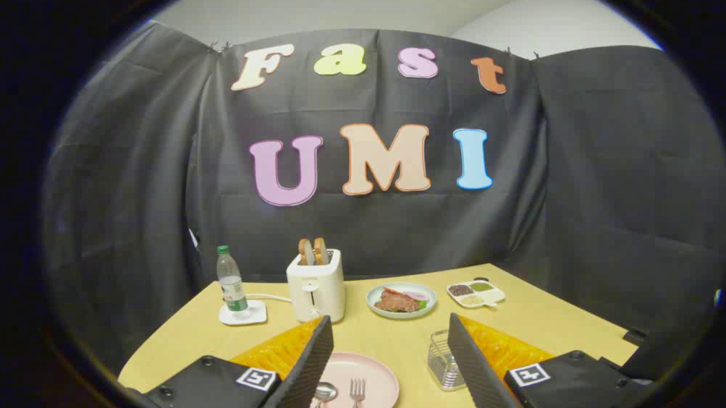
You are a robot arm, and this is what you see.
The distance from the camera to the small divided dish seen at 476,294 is 0.60 meters.
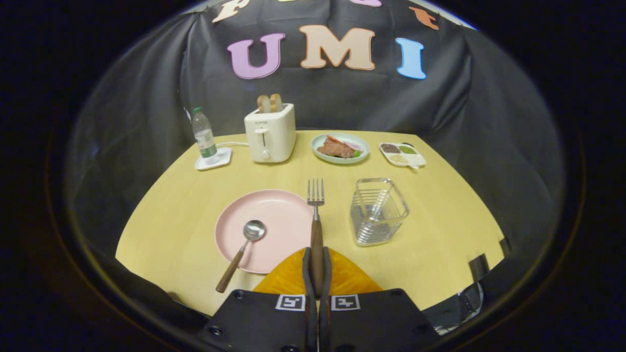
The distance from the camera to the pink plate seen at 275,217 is 0.34 meters.
